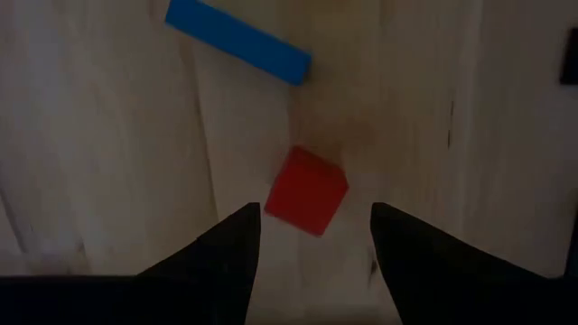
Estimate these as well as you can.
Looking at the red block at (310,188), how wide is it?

~3.2 centimetres.

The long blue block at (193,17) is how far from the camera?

~11.7 centimetres.

